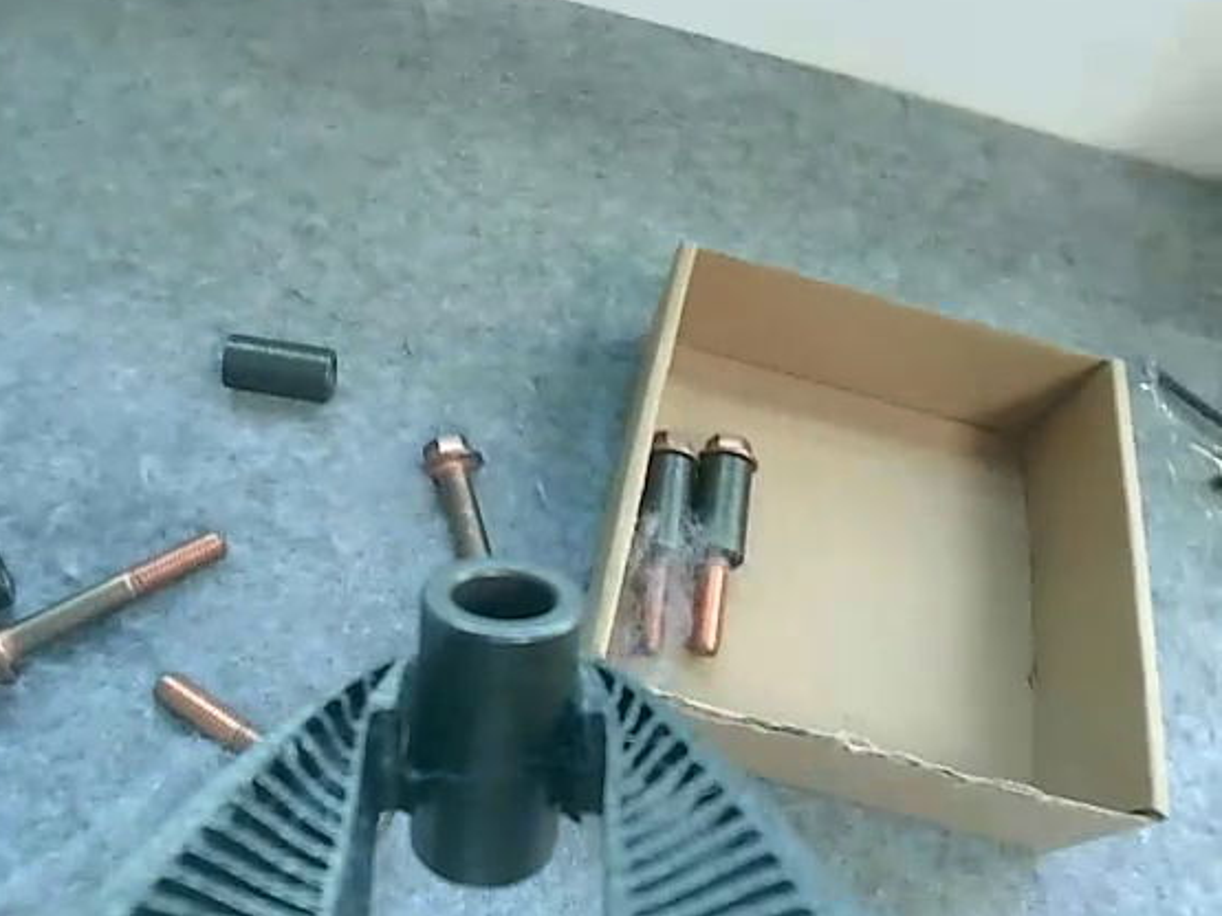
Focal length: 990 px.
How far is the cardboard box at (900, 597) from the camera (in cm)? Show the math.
Real span: about 16.0 cm
Edge pixels: (847, 796), (974, 324)
Apparent span = sqrt((974 - 847)^2 + (796 - 324)^2) = 489 px
Depth = focal length * real span / apparent span = 990 * 16.0 / 489 = 32.4 cm
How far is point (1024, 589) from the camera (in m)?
0.337
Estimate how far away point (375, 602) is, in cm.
30.2
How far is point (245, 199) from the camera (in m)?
0.373
